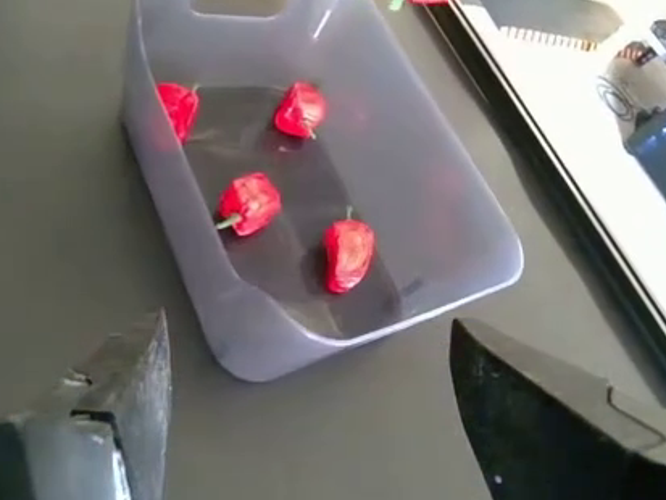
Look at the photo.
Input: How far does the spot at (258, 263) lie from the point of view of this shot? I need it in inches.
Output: 11 inches
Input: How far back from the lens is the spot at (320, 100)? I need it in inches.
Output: 13 inches
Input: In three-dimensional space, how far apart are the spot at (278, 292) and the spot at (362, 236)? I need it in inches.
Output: 2 inches
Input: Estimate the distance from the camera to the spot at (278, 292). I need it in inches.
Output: 11 inches
